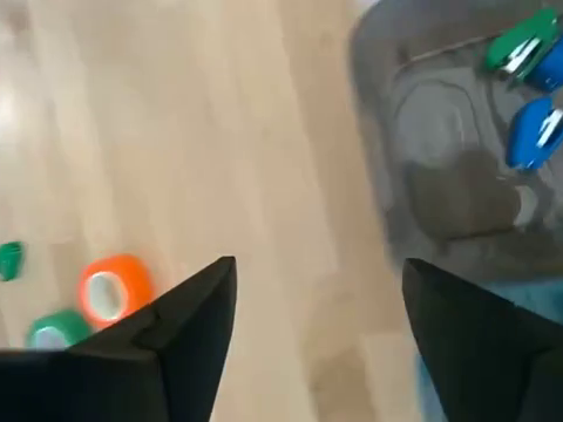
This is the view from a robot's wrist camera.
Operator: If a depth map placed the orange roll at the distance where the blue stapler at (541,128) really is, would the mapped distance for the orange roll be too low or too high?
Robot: too low
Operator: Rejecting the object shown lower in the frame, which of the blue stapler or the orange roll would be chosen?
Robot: the blue stapler
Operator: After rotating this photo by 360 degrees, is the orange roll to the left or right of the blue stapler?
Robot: left
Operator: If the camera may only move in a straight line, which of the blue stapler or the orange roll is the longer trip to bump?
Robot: the orange roll
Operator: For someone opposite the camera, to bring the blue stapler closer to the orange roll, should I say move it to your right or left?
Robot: right
